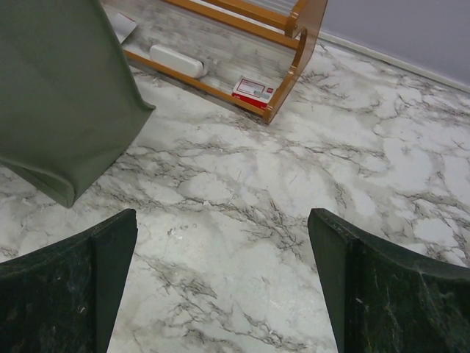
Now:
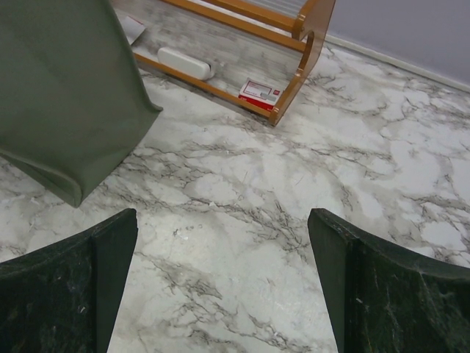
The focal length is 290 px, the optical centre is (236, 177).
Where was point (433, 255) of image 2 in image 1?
[426, 251]
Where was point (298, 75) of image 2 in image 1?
[291, 73]
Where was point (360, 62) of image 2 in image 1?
[354, 59]
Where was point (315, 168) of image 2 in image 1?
[309, 166]
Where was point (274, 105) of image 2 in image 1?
[267, 103]
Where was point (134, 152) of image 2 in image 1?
[126, 151]
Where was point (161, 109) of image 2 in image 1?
[153, 107]
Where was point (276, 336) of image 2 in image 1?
[271, 334]
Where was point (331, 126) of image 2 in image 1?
[325, 124]
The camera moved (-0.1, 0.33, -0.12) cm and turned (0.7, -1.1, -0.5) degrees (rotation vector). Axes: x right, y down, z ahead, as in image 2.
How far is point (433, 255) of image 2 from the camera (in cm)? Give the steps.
Same point in image 1: (426, 251)
Lens distortion: small
With the camera's turn undone = (426, 251) rotated by (-0.7, 1.1, 0.5) degrees = (434, 257)
Shift in y = 257 − 255 = 2 px, too small to triangulate
Estimated depth ≈ 38.9 cm
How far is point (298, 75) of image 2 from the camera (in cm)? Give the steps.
Same point in image 1: (291, 73)
Lens distortion: small
With the camera's turn undone = (291, 73) rotated by (-0.7, 1.1, 0.5) degrees = (297, 77)
Shift in y = 77 − 75 = 2 px, too small to triangulate
Estimated depth ≈ 47.7 cm
